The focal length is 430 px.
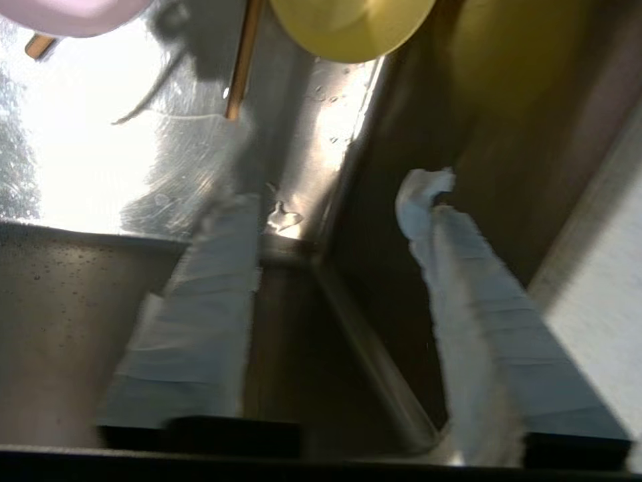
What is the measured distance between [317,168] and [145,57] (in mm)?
156

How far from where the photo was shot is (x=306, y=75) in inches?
13.14

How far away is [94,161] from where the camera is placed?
0.313 m

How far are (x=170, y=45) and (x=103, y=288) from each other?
0.580ft

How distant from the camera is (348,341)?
1.078 ft

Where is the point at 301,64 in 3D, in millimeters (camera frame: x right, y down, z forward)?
(-15, -135, 329)

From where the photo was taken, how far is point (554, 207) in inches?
8.18

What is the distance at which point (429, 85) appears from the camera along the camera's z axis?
29.7 cm

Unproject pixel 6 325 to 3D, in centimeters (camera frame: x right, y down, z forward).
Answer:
(-19.2, 5.2, 25.1)

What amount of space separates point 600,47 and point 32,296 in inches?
13.64

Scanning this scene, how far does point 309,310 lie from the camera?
1.141 feet

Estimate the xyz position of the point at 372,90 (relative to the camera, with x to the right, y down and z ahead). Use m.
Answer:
(0.041, -0.121, 0.348)

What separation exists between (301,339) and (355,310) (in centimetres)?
5.6

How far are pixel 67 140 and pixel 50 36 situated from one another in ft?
0.267

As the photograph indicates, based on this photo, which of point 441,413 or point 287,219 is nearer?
point 441,413

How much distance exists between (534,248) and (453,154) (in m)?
0.084

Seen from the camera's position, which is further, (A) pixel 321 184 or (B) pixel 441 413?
(A) pixel 321 184

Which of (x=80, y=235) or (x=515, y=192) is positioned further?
(x=80, y=235)

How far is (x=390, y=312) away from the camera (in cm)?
31.4

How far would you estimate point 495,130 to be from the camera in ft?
0.800

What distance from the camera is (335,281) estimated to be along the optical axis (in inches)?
15.00
